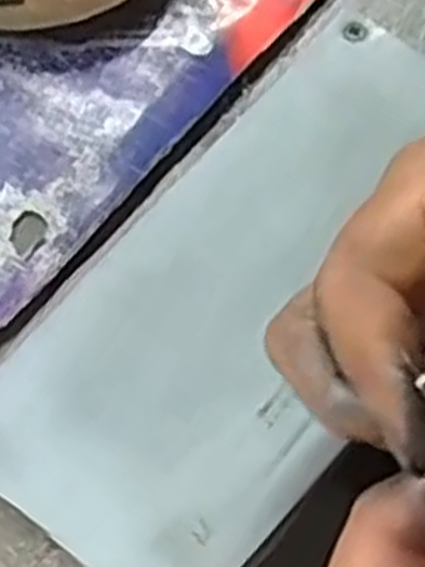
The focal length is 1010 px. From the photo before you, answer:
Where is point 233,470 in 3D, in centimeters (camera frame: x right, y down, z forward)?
(0.6, 5.4, 29.4)

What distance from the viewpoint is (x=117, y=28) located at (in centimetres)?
35.6

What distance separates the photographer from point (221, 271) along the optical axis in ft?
1.021

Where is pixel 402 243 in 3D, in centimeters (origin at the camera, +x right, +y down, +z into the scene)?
(4.2, -0.9, 23.4)

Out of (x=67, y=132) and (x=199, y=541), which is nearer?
(x=199, y=541)

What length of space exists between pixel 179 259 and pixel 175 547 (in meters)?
0.087

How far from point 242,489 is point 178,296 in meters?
0.061

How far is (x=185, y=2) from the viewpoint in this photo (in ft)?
1.182

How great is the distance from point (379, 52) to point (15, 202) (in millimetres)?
133

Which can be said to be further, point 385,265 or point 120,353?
point 120,353

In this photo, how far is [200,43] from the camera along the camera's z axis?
35.5 centimetres

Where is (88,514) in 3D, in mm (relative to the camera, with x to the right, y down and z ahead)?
(-36, 67, 290)

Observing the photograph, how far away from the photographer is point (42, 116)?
34.1 centimetres

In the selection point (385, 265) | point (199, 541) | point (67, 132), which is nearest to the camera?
point (385, 265)

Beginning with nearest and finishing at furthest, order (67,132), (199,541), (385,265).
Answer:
(385,265) < (199,541) < (67,132)

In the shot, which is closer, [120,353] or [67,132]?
[120,353]

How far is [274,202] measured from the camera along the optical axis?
0.320 metres

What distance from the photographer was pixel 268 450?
0.294 metres

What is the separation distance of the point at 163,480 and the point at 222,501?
1.8cm

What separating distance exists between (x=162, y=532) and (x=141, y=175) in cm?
11.5

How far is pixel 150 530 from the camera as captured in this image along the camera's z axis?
0.947ft

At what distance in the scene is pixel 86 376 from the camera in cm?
30.3

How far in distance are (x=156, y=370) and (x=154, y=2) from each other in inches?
5.45
